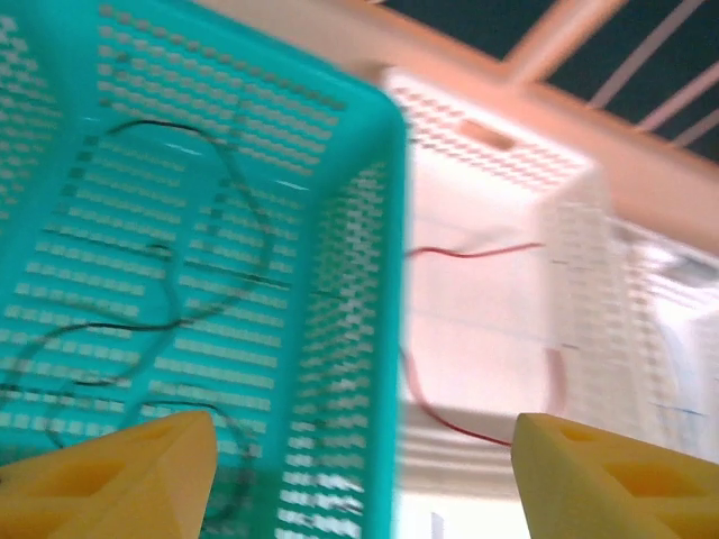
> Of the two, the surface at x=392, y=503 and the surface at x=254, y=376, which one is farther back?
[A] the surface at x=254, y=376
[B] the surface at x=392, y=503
A
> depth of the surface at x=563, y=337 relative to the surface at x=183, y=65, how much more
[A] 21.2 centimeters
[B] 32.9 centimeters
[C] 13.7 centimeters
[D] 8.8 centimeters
C
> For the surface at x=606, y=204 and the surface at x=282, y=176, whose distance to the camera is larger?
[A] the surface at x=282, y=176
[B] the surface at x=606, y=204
B
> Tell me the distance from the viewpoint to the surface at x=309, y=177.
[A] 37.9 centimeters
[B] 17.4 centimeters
A
